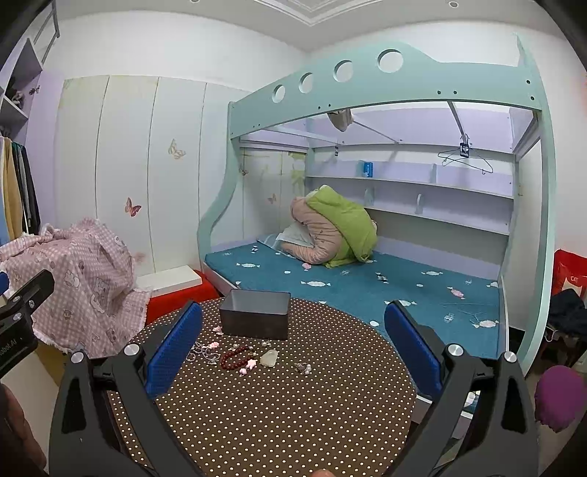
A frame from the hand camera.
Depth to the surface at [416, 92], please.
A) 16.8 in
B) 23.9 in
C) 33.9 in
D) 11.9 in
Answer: B) 23.9 in
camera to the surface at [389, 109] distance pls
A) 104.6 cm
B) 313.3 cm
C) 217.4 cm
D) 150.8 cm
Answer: D) 150.8 cm
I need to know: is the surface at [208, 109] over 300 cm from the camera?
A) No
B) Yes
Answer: A) No
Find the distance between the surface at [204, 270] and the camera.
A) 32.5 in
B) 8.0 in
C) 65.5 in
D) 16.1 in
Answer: C) 65.5 in
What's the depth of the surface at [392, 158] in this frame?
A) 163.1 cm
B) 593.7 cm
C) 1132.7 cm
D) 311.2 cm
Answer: A) 163.1 cm
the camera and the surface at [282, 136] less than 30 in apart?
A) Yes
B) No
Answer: B) No
